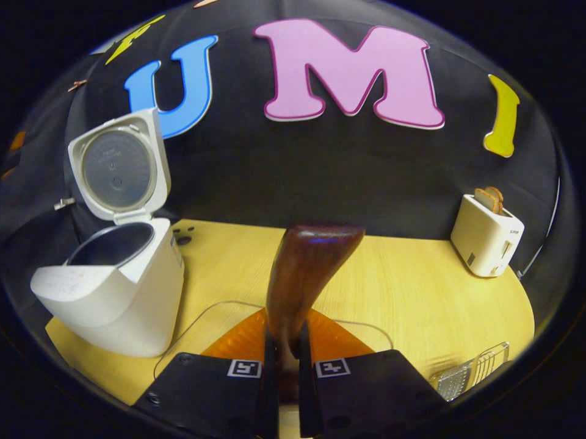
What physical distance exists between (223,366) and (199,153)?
0.505 m

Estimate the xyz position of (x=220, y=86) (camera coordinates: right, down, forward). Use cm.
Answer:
(-15.4, -34.0, 32.0)

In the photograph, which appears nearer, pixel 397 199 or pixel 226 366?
pixel 226 366

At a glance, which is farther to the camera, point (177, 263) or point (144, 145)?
point (177, 263)

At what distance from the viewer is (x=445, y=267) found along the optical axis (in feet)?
1.184

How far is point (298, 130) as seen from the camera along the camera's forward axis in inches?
15.36

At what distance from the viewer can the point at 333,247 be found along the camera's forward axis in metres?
0.071

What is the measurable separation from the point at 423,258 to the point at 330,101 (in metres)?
0.465

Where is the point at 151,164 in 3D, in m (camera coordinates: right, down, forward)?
(-0.260, -0.119, 0.282)

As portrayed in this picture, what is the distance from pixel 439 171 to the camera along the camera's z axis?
15.37 inches

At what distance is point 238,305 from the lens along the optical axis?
0.317 metres

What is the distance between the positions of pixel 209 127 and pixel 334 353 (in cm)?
50.6

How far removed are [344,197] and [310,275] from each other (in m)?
0.438

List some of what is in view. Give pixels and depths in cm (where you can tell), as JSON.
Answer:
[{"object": "wooden spoon", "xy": [303, 274], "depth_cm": 7.7}, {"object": "rice cooker", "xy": [117, 287]}, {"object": "tabletop", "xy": [408, 292], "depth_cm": 31.7}, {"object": "white toaster", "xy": [486, 235]}, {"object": "clear container", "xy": [205, 323]}]

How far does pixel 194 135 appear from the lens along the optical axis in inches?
15.86

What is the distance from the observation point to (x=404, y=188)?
0.442 metres

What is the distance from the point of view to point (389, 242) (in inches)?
19.40
